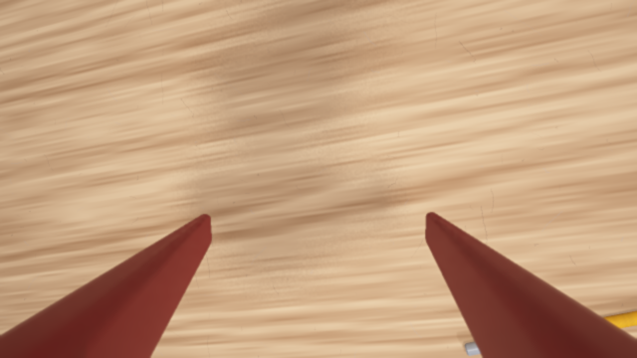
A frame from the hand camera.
How far is point x=413, y=272 from where the fingertips are?
15.3 centimeters
How far is point x=527, y=25 from where the fingertips are?
18.6 centimeters
How far is point x=420, y=39 from where the fingertips are?
16.7 centimeters
